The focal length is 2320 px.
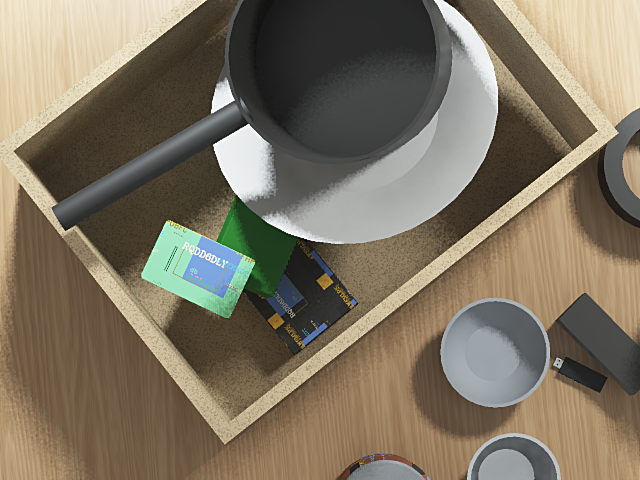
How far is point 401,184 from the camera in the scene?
73.85 inches

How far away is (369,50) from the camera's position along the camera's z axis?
1.884 meters

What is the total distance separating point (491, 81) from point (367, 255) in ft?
0.709

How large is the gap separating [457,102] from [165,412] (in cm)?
37.7

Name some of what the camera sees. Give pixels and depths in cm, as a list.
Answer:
- bowl (495,352): 200.3 cm
- plug (580,373): 199.9 cm

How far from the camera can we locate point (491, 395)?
1.989m

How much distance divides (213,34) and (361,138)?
20.6cm

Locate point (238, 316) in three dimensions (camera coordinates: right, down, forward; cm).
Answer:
(-7.1, 6.6, 200.7)

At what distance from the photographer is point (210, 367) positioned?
200.4 cm

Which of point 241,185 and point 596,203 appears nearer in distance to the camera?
point 241,185

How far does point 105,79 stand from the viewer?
6.088ft

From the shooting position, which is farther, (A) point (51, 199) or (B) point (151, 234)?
(B) point (151, 234)

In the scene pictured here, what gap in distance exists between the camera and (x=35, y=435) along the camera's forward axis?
78.86 inches

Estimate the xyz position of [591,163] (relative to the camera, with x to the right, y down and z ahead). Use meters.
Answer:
(0.237, -0.067, 2.019)

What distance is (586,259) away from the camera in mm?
2013

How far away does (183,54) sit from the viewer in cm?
200.2

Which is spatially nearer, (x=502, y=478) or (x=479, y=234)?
(x=479, y=234)

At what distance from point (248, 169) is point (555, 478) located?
361mm
